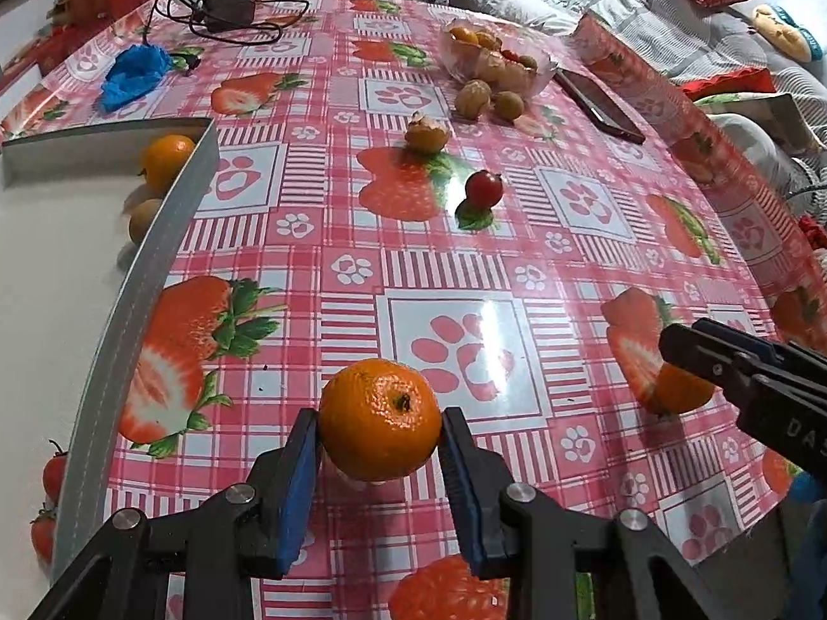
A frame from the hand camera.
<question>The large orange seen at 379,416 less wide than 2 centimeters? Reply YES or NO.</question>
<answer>NO.</answer>
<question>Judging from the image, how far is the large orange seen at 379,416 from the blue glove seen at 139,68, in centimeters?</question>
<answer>40.2</answer>
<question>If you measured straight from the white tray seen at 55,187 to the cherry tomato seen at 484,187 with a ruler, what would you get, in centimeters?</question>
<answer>29.2</answer>
